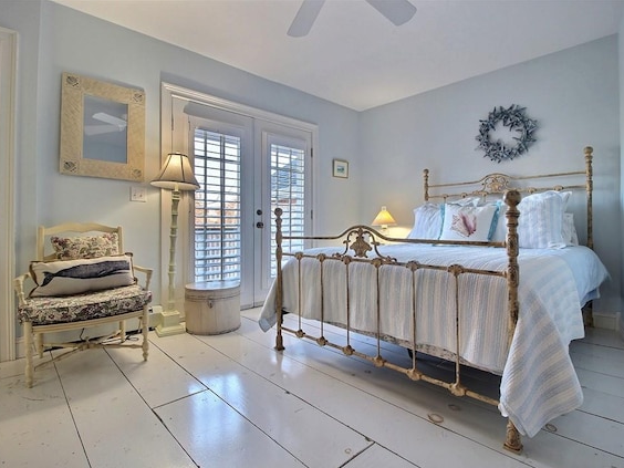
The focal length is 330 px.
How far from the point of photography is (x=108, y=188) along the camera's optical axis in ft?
8.70

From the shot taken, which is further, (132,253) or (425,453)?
(132,253)

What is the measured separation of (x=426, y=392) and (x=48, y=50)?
131 inches

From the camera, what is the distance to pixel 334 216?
14.3 ft

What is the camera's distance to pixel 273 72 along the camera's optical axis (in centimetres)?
345

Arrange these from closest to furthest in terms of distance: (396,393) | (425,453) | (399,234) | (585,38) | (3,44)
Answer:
(425,453)
(396,393)
(3,44)
(585,38)
(399,234)

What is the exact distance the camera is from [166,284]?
289 centimetres

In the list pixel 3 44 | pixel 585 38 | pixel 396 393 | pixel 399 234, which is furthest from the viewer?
pixel 399 234

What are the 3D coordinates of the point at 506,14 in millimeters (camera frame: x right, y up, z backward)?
(1462, 1648, -2457)

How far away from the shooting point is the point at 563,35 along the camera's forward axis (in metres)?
2.73

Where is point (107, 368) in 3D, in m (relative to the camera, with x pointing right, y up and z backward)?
(-1.25, -0.83, -2.06)

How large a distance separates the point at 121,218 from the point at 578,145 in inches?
156

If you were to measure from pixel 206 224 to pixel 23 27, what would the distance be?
1800 millimetres

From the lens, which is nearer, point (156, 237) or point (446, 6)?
point (446, 6)

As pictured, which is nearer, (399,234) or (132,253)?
(132,253)

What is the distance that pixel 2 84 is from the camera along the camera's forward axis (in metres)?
2.16

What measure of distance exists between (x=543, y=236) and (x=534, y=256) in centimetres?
86

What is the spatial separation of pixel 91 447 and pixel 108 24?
291 cm

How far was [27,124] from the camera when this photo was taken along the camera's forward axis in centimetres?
224

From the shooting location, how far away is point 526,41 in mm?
2815

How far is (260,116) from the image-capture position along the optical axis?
353cm

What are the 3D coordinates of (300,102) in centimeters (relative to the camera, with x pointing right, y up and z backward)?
(-14, 156, -394)

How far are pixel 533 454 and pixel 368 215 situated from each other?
3.52m
